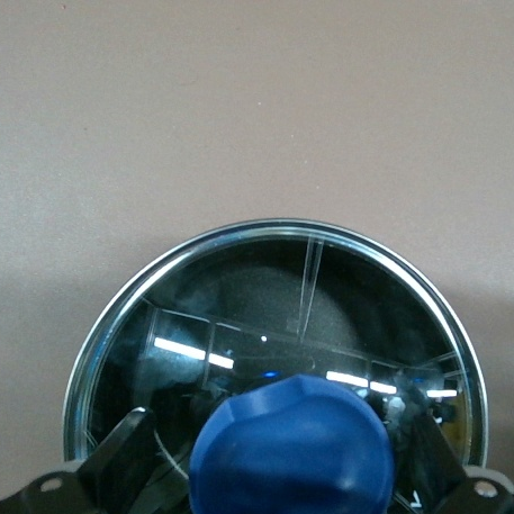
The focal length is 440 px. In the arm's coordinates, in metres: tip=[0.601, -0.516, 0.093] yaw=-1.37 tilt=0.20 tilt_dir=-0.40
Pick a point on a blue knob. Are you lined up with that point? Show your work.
Blue knob: pixel (290, 461)
Where the gripper would land: (283, 439)
Error right in the image: about 0.000 m
Error up in the image: about 0.004 m
Image right, in the arm's axes = (cos(yaw), sin(yaw)) = (cos(-1.37), sin(-1.37)) = (0.199, -0.980)
Image up, in the arm's axes = (-sin(yaw), cos(yaw)) = (0.980, 0.199)
Move = error right * image right + error up * image up = 0.000 * (0.199, -0.980) + 0.004 * (0.980, 0.199) = (0.004, 0.001) m
New position = tip + move = (0.601, -0.516) + (0.004, 0.001) = (0.605, -0.515) m
Distance to move = sqrt(0.004^2 + 0.001^2) = 0.004 m
Lined up (within 0.02 m)? 0.004 < 0.02, so yes
